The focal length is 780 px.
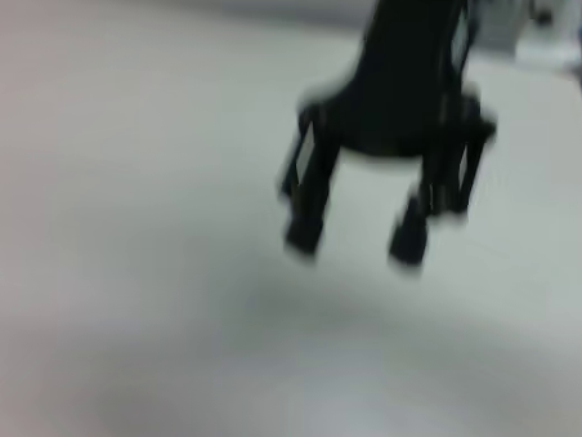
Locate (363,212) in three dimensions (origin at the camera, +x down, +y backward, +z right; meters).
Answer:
(-0.005, -0.551, 0.051)

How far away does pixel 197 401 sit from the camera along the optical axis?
0.41 metres

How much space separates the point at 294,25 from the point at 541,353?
0.43 metres

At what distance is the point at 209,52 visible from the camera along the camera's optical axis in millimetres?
703

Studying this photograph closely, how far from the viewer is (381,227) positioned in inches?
21.26

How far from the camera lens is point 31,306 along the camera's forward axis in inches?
17.70

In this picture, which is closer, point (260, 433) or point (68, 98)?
point (260, 433)

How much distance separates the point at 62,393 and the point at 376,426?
0.16m

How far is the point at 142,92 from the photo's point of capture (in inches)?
25.26

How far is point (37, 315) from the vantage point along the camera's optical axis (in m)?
0.45

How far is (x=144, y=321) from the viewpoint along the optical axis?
449mm

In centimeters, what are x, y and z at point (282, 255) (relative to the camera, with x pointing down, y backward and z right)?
(2.4, -50.5, -0.5)

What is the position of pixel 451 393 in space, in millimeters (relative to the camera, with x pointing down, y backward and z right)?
(97, -432, 89)

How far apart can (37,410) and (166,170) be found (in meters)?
0.22

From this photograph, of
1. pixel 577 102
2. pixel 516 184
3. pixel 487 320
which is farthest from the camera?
pixel 577 102

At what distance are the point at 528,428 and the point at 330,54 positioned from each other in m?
0.41

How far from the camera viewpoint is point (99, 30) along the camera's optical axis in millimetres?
713

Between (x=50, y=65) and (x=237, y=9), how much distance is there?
0.19 m

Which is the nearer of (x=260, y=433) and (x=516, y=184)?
(x=260, y=433)

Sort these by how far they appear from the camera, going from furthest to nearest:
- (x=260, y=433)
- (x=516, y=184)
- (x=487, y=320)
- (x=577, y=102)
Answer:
1. (x=577, y=102)
2. (x=516, y=184)
3. (x=487, y=320)
4. (x=260, y=433)

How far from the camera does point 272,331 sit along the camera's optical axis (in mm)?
453

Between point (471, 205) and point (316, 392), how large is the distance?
215 millimetres

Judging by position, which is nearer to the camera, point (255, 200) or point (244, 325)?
point (244, 325)
